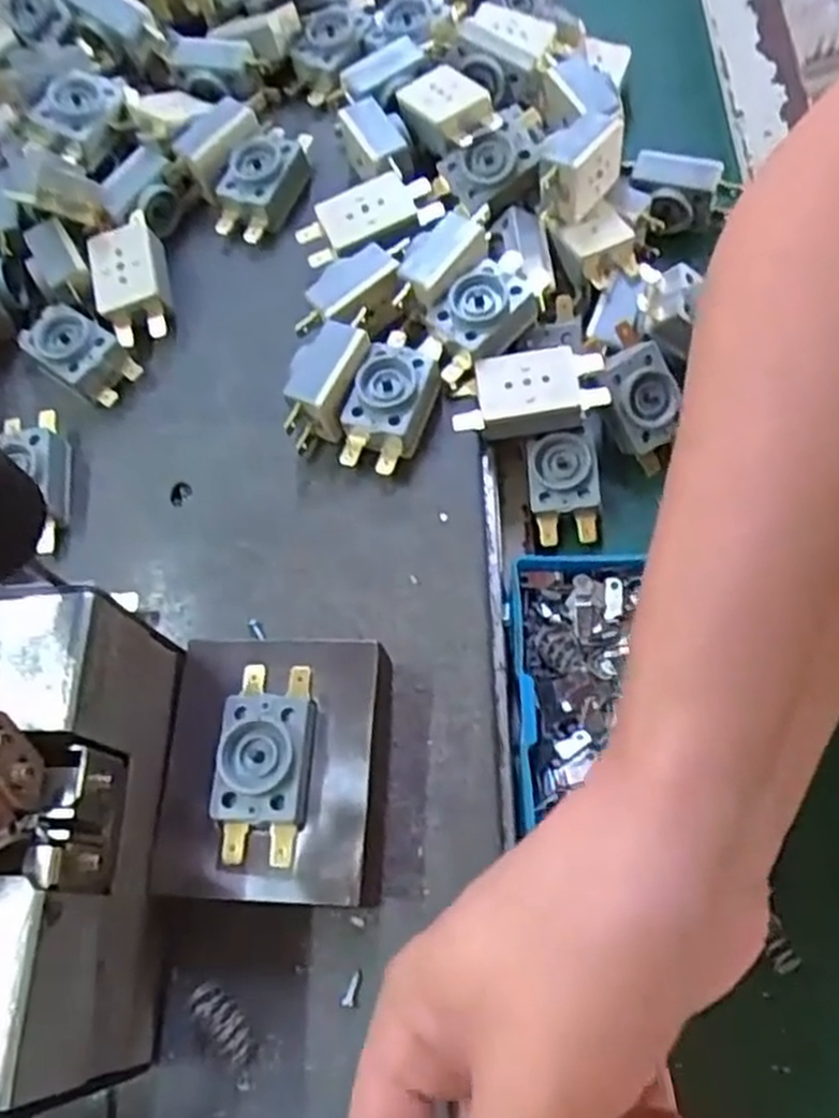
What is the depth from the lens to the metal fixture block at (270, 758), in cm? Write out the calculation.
Edges: (270, 640), (270, 904)
Physical size across the line of sight ≈ 8.4 cm
Apparent size = 904 - 640 = 264 px
Focal length ≈ 850 px
Distance from the camera = focal length × physical size / apparent size = 850 × 8.4 / 264 = 27.0 cm
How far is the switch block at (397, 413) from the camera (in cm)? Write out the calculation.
Edges: (429, 337), (378, 474)
Physical size across the line of sight ≈ 5.6 cm
Apparent size = √((429 - 378)² + (474 - 337)²) = 146 px
Distance from the camera = focal length × physical size / apparent size = 850 × 5.6 / 146 = 32.6 cm
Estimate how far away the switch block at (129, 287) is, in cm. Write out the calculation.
Edges: (136, 210), (155, 339)
Physical size across the line of sight ≈ 5.6 cm
Apparent size = √((155 - 136)² + (339 - 210)²) = 130 px
Distance from the camera = focal length × physical size / apparent size = 850 × 5.6 / 130 = 36.6 cm
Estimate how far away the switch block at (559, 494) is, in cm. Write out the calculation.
Edges: (584, 424), (595, 544)
Physical size across the line of sight ≈ 4.8 cm
Apparent size = √((595 - 584)² + (544 - 424)²) = 121 px
Distance from the camera = focal length × physical size / apparent size = 850 × 4.8 / 121 = 33.7 cm
